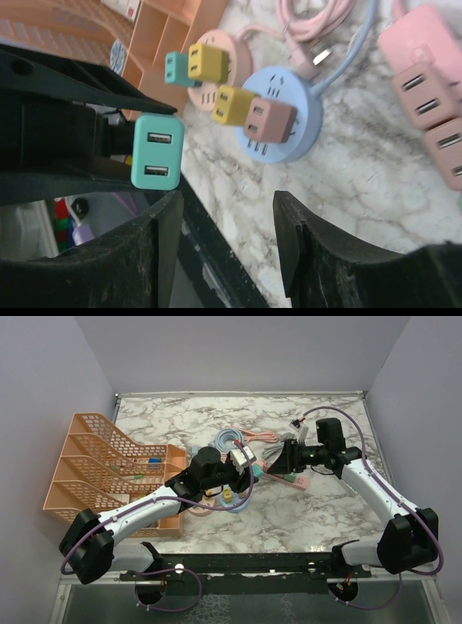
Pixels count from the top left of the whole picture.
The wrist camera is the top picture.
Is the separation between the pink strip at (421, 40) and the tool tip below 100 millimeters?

nope

